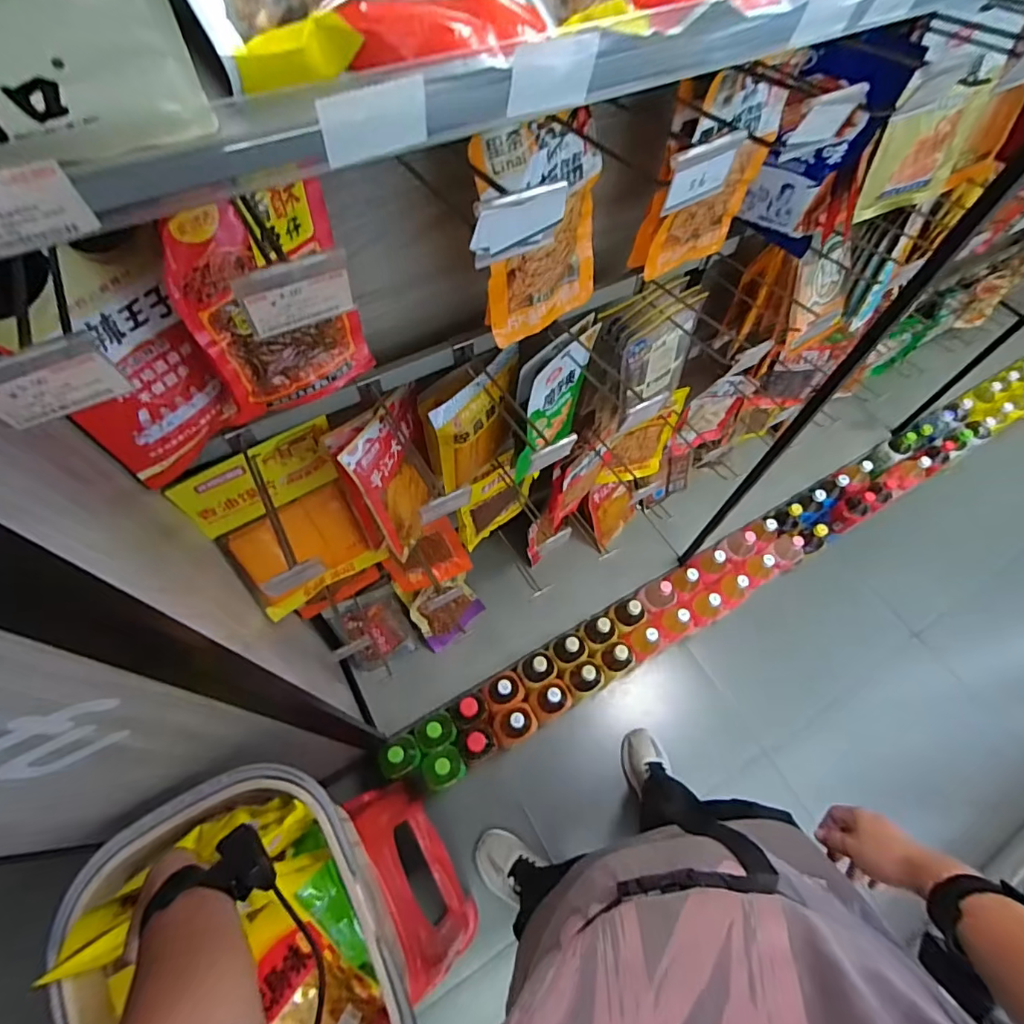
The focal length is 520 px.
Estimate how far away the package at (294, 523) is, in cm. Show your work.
Opposite edges: (164, 495), (327, 421)
True size ≈ 25.8 cm
Apparent size = √((327 − 164)² + (495 − 421)²) = 179 px
Depth = focal length × true size ÷ apparent size = 520 × 25.8 ÷ 179 = 74.9 cm
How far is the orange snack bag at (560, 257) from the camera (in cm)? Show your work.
Opposite edges: (526, 122), (548, 327)
True size ≈ 22.9 cm
Apparent size = √((548 − 526)² + (327 − 122)²) = 206 px
Depth = focal length × true size ÷ apparent size = 520 × 22.9 ÷ 206 = 57.8 cm
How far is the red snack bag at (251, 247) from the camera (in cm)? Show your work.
Opposite edges: (231, 200), (294, 406)
True size ≈ 20.5 cm
Apparent size = √((294 − 231)² + (406 − 200)²) = 215 px
Depth = focal length × true size ÷ apparent size = 520 × 20.5 ÷ 215 = 49.6 cm
